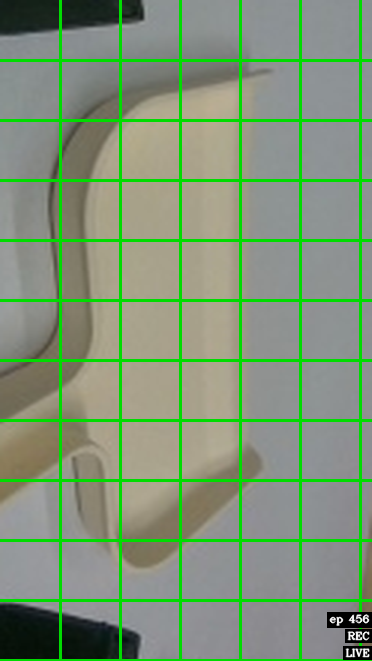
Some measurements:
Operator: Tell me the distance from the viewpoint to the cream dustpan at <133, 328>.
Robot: approximately 22.8 cm
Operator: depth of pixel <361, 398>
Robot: approximately 42.1 cm
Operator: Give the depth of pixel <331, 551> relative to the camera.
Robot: approximately 45.5 cm
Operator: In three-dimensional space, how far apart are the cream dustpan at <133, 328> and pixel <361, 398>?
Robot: approximately 23.5 cm
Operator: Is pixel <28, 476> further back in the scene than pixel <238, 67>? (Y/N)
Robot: N
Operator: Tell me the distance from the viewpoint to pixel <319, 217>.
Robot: approximately 31.4 cm
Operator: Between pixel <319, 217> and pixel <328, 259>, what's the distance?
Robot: approximately 2.8 cm
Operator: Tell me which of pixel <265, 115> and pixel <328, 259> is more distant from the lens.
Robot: pixel <328, 259>
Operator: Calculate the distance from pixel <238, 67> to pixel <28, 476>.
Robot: approximately 16.0 cm
